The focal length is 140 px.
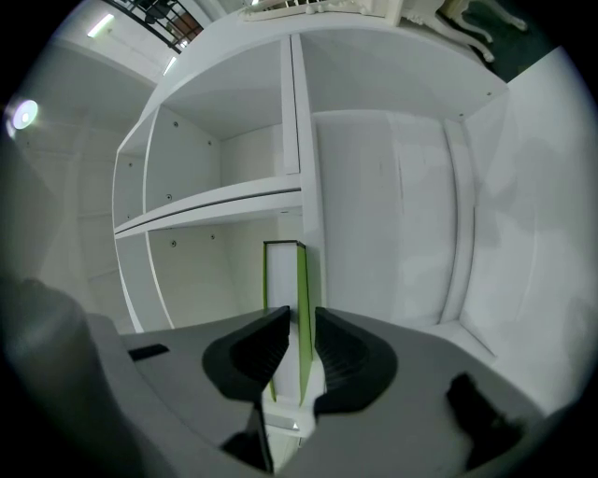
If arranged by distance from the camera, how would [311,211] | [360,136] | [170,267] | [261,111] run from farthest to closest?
[360,136] → [261,111] → [170,267] → [311,211]

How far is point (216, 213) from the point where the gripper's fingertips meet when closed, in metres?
0.135

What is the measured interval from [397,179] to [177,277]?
0.609 metres

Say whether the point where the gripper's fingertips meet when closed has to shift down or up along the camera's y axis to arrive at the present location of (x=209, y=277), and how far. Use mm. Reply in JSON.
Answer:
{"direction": "down", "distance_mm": 60}

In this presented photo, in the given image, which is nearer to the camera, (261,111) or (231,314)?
(261,111)

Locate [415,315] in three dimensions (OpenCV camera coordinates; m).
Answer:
(0.389, 0.263, 0.366)

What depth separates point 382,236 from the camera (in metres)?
0.360

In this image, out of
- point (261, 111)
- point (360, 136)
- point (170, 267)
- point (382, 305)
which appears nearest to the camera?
point (170, 267)

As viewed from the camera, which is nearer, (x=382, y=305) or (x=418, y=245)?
(x=418, y=245)

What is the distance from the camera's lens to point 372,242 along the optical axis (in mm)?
367

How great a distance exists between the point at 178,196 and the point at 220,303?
1.061 feet

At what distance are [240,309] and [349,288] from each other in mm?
386

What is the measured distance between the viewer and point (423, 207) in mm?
326

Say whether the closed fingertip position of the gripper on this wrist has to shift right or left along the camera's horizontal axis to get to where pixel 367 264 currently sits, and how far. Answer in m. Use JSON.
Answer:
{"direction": "right", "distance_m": 0.198}

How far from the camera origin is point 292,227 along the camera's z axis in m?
0.387

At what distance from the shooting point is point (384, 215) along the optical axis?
35.2 cm

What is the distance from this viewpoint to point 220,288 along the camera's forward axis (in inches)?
15.26

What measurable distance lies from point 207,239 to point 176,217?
205 millimetres

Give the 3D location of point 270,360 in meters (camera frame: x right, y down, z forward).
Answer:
(-0.021, 0.085, 0.078)

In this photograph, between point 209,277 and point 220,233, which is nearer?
point 209,277

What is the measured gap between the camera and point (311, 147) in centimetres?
12.6

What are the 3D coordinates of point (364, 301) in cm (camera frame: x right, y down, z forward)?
(19.7, 19.4, 39.1)

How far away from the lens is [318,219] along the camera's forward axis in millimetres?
135

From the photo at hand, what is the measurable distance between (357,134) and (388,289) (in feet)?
1.523

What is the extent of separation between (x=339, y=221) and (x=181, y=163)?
43.6cm

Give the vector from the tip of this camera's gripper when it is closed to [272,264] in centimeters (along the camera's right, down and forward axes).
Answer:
(-1.7, -3.0, 1.2)

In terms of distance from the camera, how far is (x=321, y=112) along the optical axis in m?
0.331
